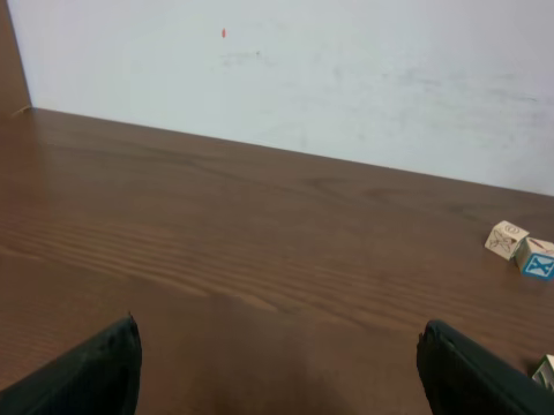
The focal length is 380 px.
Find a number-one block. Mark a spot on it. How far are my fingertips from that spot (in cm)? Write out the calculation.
Where the fingertips would meet: pixel (276, 341), depth ≈ 9.5 cm
Number-one block: pixel (538, 255), depth ≈ 39.1 cm
Ahead = object depth - fingertip depth = 39.1 - 9.5 = 29.6 cm
Right of the fingertips ≈ 27.2 cm
Down from the fingertips ≈ 1.6 cm
Straight-line distance = √(ahead² + right² + down²) = √(29.6² + 27.2² + 1.6²) = 40.2 cm
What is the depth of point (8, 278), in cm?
32.5
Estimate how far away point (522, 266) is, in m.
0.404
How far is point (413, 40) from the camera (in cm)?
50.8
